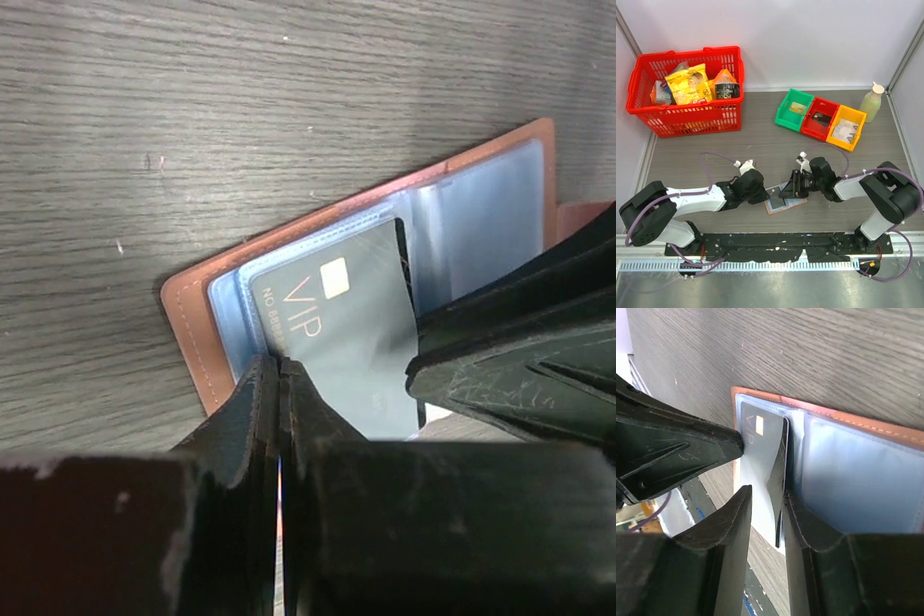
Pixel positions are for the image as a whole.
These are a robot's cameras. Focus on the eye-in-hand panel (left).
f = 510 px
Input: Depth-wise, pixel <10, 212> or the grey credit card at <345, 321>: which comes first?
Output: Pixel <10, 212>.
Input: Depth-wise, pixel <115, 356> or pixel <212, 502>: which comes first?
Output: Pixel <212, 502>.
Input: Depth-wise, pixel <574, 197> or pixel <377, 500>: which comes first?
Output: Pixel <377, 500>.
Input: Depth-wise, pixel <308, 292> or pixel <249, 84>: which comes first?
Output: Pixel <249, 84>.
